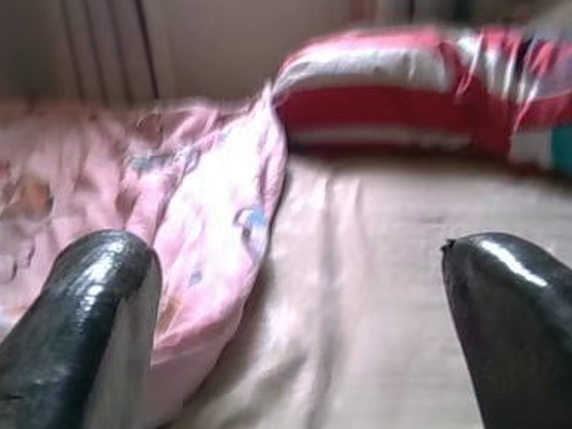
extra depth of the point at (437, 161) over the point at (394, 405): 496 millimetres
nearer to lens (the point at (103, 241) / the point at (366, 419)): the point at (103, 241)
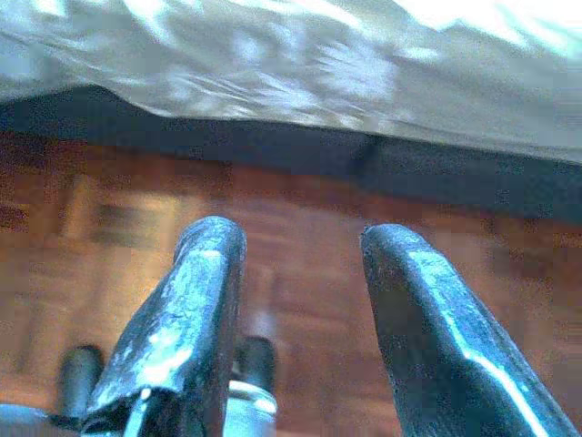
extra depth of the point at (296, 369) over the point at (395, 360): 601 millimetres
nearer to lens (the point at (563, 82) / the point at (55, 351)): the point at (563, 82)
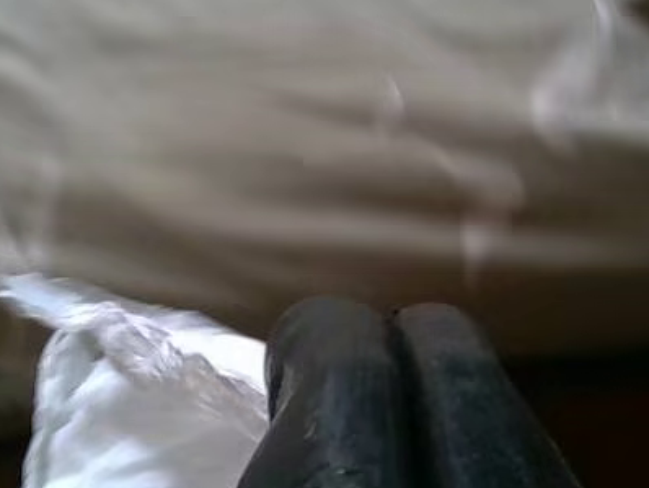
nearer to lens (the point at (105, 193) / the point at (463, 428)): the point at (463, 428)
